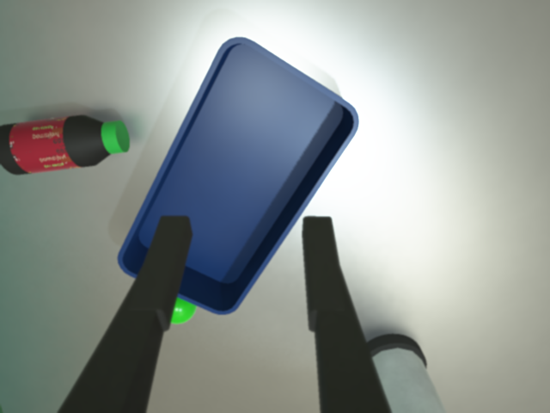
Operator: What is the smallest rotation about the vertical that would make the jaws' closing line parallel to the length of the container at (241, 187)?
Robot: Around 59°.
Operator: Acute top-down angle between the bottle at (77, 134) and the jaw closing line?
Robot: Around 7°.
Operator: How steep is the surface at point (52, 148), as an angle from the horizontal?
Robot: Around 3°.
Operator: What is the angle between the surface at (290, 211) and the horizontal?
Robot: Around 90°.
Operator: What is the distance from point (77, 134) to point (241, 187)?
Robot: Around 0.160 meters.
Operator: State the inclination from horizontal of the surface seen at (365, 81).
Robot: Around 0°.
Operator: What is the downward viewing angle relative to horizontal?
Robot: Around 67°.
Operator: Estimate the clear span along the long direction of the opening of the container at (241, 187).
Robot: Around 0.244 meters.
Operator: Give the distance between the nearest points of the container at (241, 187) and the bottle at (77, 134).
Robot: Around 0.037 meters.
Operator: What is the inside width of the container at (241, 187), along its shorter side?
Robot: Around 0.124 meters.
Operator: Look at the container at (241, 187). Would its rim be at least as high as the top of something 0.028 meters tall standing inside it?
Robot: Yes.
